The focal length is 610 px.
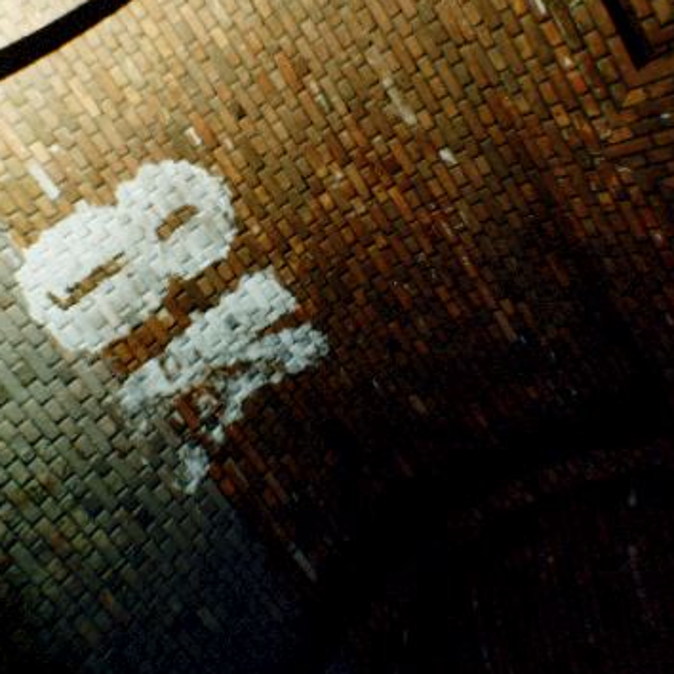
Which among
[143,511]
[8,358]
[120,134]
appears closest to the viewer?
[8,358]

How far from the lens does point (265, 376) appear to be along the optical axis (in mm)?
4739

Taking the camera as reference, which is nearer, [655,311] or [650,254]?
[650,254]

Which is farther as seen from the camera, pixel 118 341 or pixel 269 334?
pixel 269 334

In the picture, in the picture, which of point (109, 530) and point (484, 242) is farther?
point (484, 242)

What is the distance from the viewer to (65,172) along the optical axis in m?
3.86

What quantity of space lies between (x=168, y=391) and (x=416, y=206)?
2.23m

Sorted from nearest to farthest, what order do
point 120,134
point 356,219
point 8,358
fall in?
point 8,358 < point 120,134 < point 356,219

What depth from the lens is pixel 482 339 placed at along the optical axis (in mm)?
4970

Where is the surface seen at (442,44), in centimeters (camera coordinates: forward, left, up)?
(373, -68, 190)

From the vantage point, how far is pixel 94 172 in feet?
13.0

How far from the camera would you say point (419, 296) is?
4829 mm

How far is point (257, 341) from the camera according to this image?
467cm

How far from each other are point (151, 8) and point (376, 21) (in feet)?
5.10

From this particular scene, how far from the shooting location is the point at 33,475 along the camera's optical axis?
3.86 m

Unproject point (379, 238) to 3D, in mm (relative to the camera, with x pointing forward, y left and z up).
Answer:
(4618, -318, 775)

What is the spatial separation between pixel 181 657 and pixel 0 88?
397cm

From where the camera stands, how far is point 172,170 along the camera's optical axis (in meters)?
4.18

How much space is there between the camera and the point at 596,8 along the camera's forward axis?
300 cm

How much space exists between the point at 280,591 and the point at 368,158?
3277 mm

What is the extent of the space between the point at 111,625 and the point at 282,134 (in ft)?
11.3

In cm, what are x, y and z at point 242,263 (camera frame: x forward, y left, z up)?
(451, 72, 57)

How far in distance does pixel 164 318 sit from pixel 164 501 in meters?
1.24
